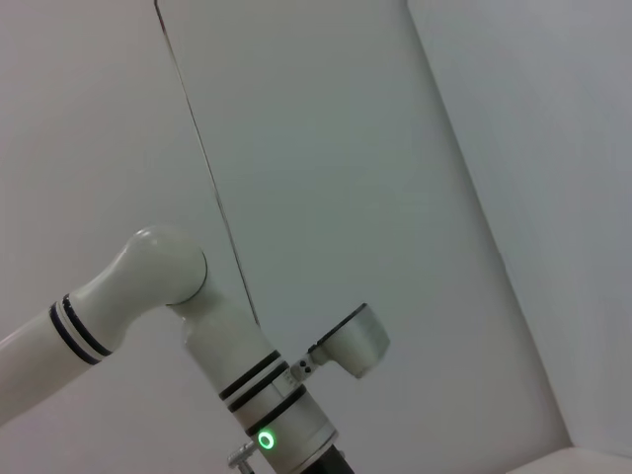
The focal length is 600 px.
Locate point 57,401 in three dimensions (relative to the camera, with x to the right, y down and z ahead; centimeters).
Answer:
(-34.0, 20.9, 77.5)

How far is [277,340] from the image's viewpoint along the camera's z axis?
83.8 cm

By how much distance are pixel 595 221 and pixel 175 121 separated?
22.60 inches

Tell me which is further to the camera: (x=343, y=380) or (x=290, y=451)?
(x=343, y=380)

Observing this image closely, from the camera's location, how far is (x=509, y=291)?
0.913 meters

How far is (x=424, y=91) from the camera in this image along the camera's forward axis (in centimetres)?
94.2

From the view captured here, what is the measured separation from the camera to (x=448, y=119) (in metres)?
0.944

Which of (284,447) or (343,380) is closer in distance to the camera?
(284,447)

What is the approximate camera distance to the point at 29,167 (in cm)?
81.6

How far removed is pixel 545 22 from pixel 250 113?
0.414 metres

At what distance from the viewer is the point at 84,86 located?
846 mm

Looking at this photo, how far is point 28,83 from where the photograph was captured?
2.733 feet

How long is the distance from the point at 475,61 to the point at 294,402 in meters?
0.593

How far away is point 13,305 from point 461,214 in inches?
25.26

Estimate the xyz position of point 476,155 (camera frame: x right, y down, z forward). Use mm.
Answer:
(230, -124, 898)

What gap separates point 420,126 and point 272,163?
0.241m

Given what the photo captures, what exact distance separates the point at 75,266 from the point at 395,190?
1.529ft

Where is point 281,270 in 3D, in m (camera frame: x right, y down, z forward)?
(-0.059, 0.045, 0.856)

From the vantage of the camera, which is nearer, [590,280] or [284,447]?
[284,447]

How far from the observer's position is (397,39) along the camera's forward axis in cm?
94.7

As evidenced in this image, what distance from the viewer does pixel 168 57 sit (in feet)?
2.870
